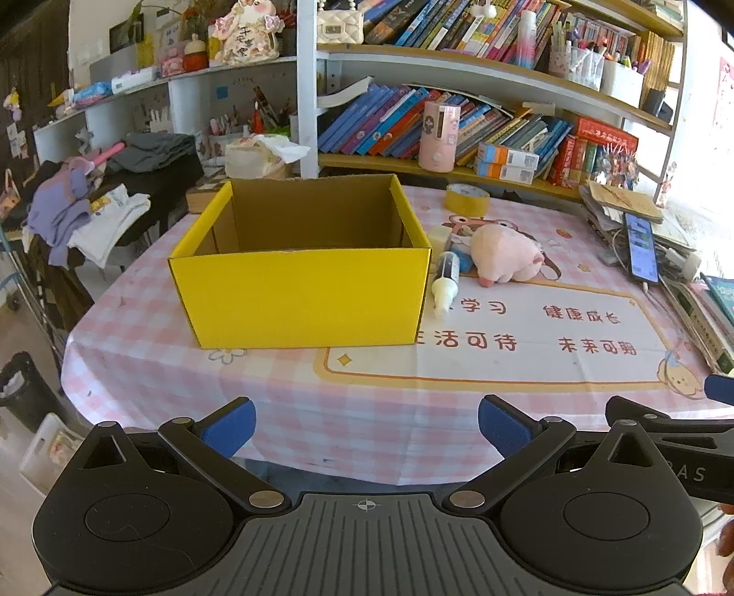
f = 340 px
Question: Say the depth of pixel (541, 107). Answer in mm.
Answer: ~689 mm

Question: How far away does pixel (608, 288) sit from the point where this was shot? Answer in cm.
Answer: ~47.7 cm

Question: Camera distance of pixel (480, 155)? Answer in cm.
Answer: ~70.8 cm

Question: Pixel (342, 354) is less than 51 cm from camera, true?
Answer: yep

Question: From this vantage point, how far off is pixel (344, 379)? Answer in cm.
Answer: ~32.6 cm

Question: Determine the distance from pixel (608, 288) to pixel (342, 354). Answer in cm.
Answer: ~46.1 cm

